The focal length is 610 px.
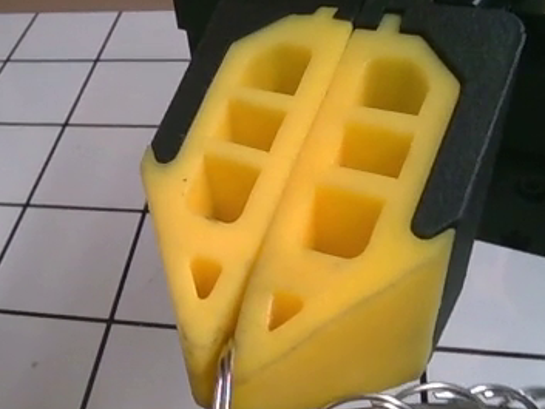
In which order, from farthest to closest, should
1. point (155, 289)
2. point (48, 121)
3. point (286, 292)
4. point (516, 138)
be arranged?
1. point (48, 121)
2. point (155, 289)
3. point (516, 138)
4. point (286, 292)

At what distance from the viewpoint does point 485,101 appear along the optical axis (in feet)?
0.306

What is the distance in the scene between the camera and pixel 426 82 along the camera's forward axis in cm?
9.8

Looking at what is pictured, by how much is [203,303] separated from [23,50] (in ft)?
2.055

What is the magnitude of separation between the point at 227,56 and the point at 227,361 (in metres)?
0.053

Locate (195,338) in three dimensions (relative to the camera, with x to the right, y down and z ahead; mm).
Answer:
(-11, 19, 85)

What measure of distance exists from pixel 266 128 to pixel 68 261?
36.6 cm

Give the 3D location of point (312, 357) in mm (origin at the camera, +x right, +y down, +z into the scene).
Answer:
(6, 22, 86)

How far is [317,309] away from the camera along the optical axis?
8.4 centimetres

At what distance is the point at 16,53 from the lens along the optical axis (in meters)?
0.628

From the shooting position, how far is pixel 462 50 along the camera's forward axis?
98 millimetres

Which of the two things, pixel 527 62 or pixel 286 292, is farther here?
pixel 527 62

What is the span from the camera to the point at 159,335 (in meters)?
0.388

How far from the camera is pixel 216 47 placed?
0.109 m

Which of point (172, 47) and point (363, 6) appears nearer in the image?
point (363, 6)

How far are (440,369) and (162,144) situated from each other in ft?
1.016

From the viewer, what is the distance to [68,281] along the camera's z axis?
420mm

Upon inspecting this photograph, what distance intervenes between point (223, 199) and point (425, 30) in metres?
0.042

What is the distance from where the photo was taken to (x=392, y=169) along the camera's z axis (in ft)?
0.319

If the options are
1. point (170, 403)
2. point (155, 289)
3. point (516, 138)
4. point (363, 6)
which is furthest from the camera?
point (155, 289)

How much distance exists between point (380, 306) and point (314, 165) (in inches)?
0.92

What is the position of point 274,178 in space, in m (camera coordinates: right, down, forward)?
(0.000, -0.004, 0.094)
